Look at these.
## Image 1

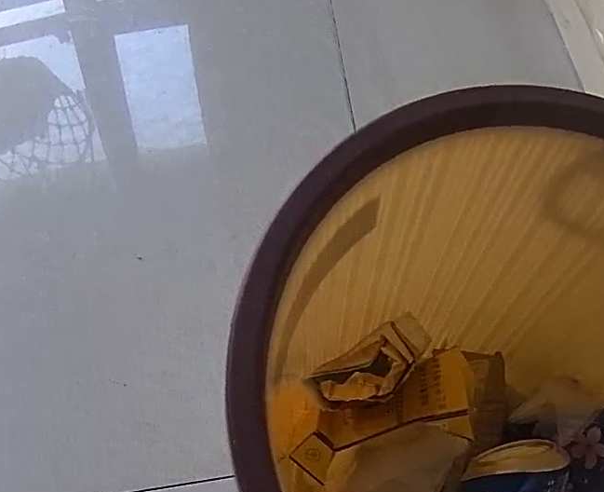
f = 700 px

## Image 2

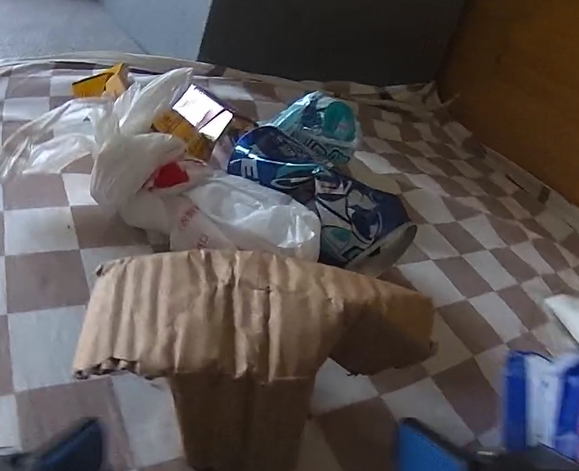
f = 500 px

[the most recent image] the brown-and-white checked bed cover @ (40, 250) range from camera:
21.4cm
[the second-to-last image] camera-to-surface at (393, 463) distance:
35.9cm
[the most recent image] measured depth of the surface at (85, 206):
25.6cm
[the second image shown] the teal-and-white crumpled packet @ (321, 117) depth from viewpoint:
34.7cm
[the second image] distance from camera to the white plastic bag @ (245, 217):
22.8cm
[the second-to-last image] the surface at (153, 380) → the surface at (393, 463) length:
18.8cm
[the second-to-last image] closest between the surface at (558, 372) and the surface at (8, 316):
the surface at (558, 372)
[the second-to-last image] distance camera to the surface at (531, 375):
42.7cm
